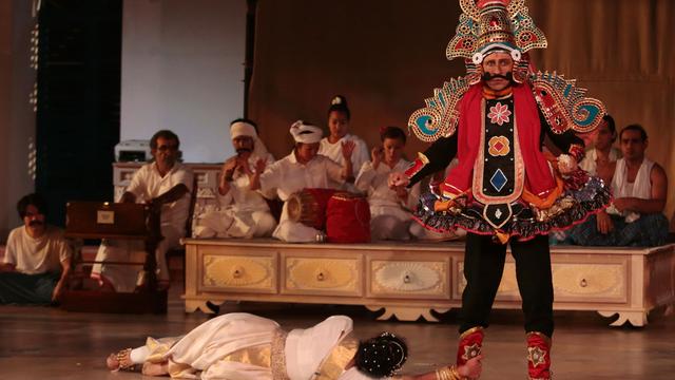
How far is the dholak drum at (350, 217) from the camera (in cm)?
1332.5
